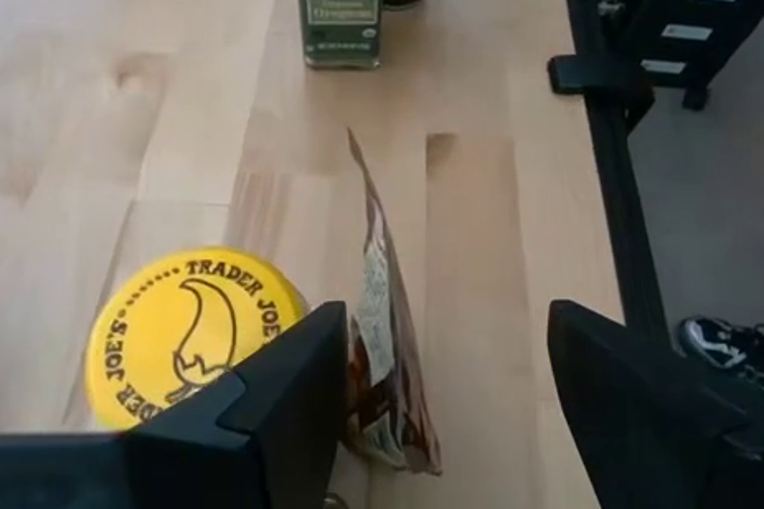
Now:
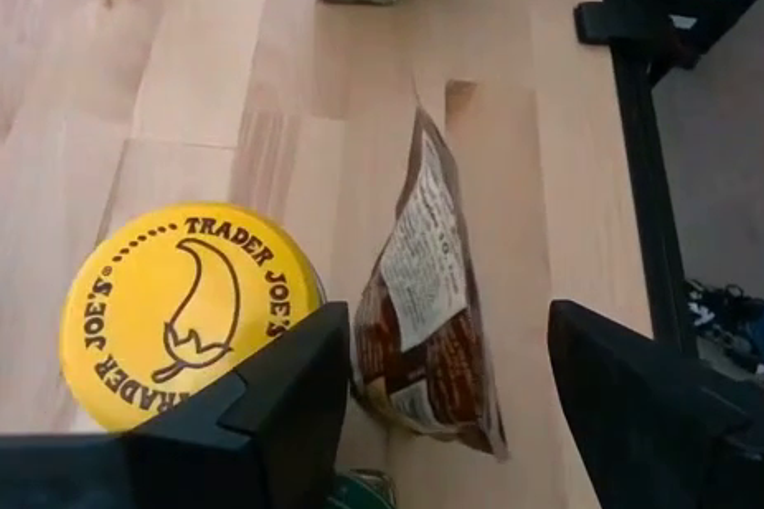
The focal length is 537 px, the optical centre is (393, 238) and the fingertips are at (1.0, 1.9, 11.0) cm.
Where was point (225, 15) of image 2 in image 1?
[223, 87]
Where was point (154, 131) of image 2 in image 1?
[157, 193]
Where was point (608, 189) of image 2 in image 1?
[585, 229]
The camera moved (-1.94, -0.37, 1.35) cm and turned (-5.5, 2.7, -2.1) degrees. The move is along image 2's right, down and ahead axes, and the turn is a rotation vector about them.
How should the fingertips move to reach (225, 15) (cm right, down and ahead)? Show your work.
Match in image 1: (223, 87)
Lens distortion: small
Corrected for the turn = (223, 87) rotated by (5.5, -2.7, 2.1) degrees = (195, 20)
Shift in x = 195 - 225 = -30 px
Pixels from centre = 195 - 393 = -198 px
Depth = (focal length · move right - pixels from centre · move ahead) / shift = (537 · (-1.94) - (-198) · 1.35) / (-30) = (-1041.78 - (-267.3)) / (-30) = -774.48 / (-30) = 25.8 cm
Right of the camera ≈ -8.2 cm
Down from the camera ≈ -10.8 cm
From the fingertips = (right, down, depth) - fingertips = (-8.2, -10.8, 25.8) - (1.0, 1.9, 11.0) = (-9.2, -12.7, 14.8) cm
Between the fingers? no
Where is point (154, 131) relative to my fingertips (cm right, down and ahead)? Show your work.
Match in image 1: (157, 193)
Lens distortion: small
Corrected for the turn = (157, 193) rotated by (5.5, -2.7, 2.1) degrees = (125, 129)
Shift in x = 125 - 154 = -29 px
Pixels from centre = 125 - 393 = -268 px
Depth = (focal length · move right - pixels from centre · move ahead) / shift = (537 · (-1.94) - (-268) · 1.35) / (-29) = (-1041.78 - (-361.8)) / (-29) = -679.98 / (-29) = 23.4 cm
Right of the camera = (x - centre x) · depth / focal length = (154 - 393) · 23.4 / 537 = -10.4 cm
Down from the camera = (y - centre y) · depth / focal length = (131 - 238) · 23.4 / 537 = -4.7 cm
From the fingertips = (right, down, depth) - fingertips = (-10.4, -4.7, 23.4) - (1.0, 1.9, 11.0) = (-11.4, -6.6, 12.4) cm
Between the fingers? no
